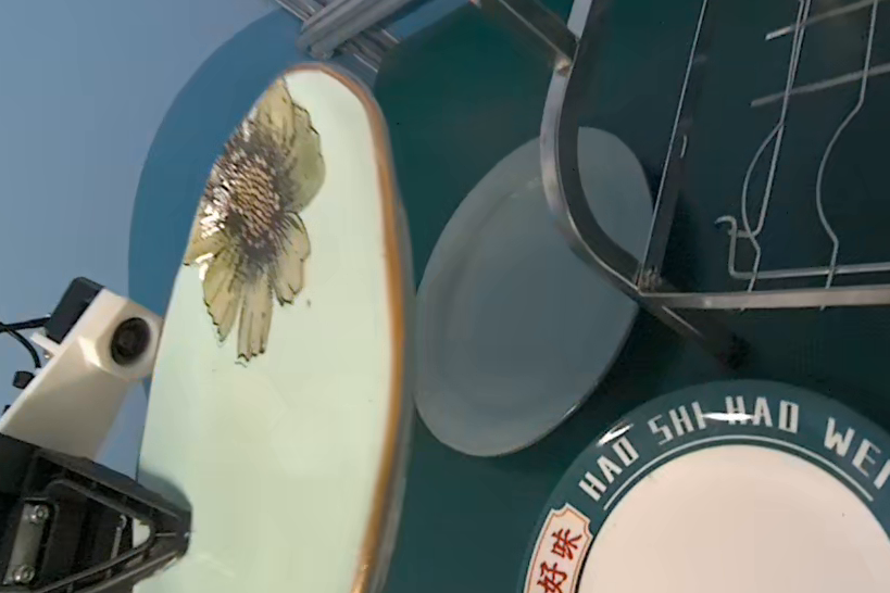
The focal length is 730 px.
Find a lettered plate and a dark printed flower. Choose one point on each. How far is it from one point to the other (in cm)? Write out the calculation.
Lettered plate: at (751, 543), depth ≈ 32.6 cm
Dark printed flower: at (251, 244), depth ≈ 25.9 cm
Offset in the image plane ≈ 24.0 cm
Depth offset = 32.6 - 25.9 = 6.7 cm
Straight-line distance = √(offset in the image plane² + depth offset²) = √(24.0² + 6.7²) = 24.9 cm
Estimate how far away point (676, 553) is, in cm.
35.1
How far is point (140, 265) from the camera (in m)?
0.768
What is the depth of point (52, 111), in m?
0.719
